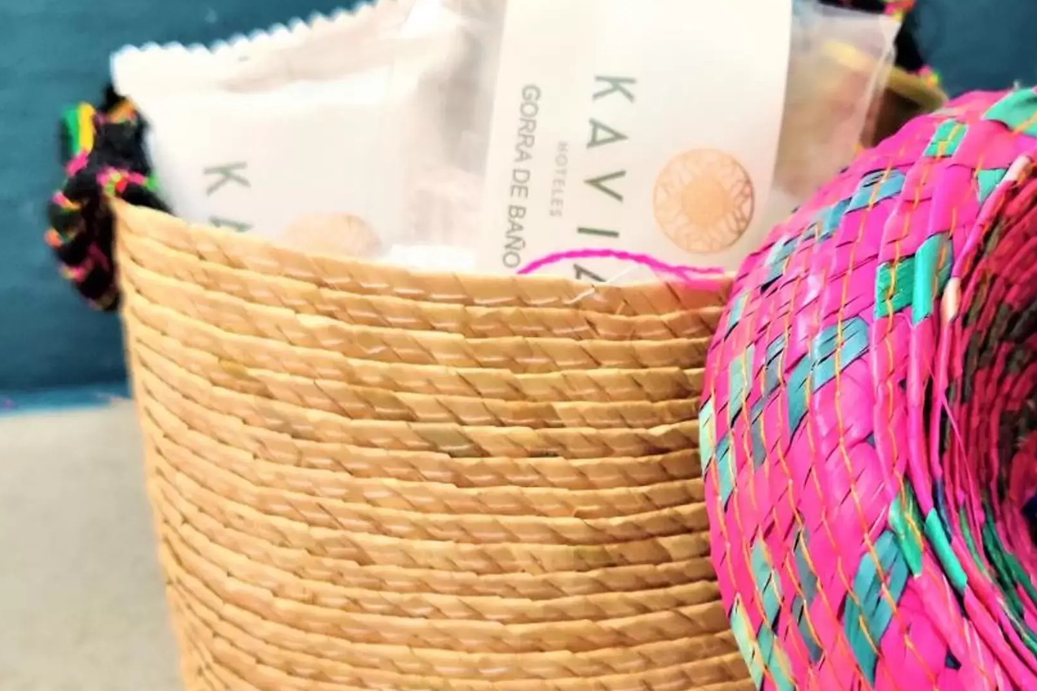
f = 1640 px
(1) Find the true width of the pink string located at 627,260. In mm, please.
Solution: 2 mm
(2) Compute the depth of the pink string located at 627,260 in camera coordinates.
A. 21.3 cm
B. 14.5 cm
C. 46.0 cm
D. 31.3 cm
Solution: D. 31.3 cm
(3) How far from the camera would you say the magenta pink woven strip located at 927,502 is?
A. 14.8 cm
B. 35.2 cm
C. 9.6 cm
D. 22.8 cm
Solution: D. 22.8 cm
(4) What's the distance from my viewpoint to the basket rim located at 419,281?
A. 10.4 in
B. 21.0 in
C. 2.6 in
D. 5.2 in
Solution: A. 10.4 in
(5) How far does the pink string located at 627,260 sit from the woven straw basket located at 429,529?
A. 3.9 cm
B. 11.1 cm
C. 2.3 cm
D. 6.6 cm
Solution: D. 6.6 cm
